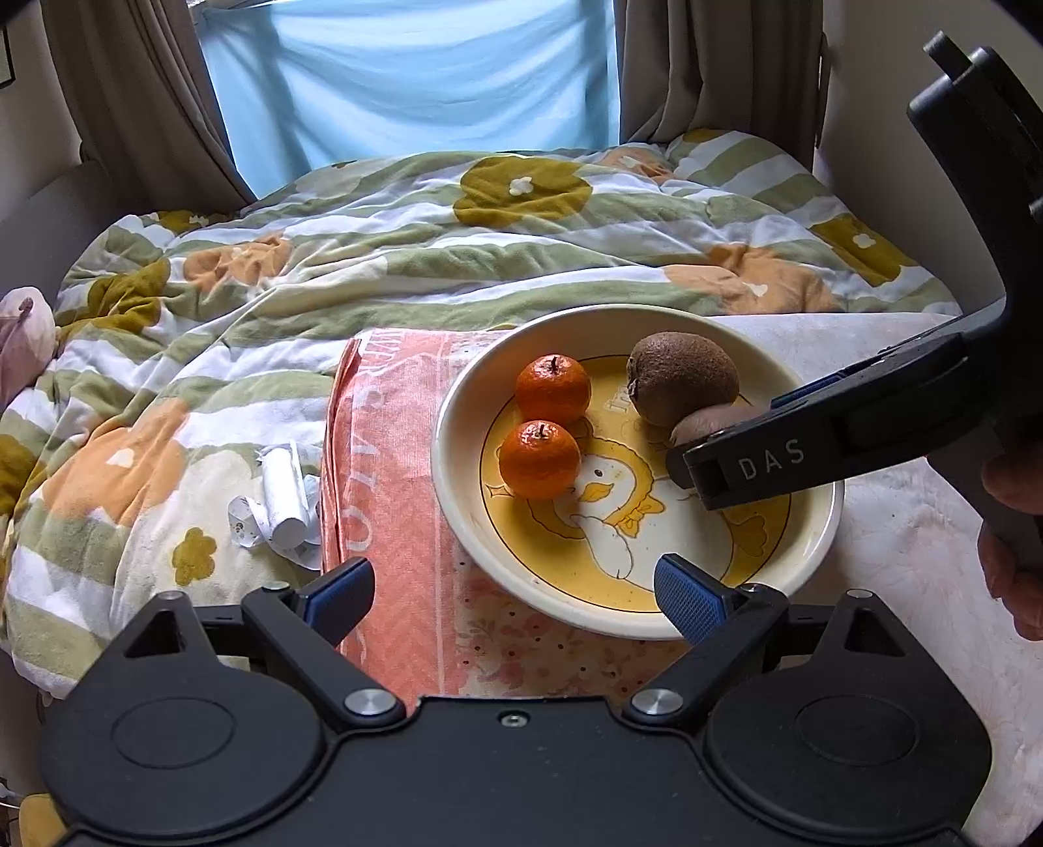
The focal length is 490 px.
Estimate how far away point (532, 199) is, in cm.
80.6
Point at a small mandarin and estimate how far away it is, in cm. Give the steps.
Position in the image: (538, 454)
Opposite edges: (499, 459), (580, 459)
Span in pixels = 580 - 499 = 81 px
Real span ~ 3.7 cm
Depth = focal length * real span / span in pixels = 490 * 3.7 / 81 = 22.4 cm
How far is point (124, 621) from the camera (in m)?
0.406
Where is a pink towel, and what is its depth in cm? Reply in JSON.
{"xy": [440, 631], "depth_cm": 20.1}
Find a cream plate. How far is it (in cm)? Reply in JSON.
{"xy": [581, 554], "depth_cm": 21.3}
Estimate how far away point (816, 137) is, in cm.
100.7
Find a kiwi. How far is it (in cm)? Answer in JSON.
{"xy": [678, 374], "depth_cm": 22.6}
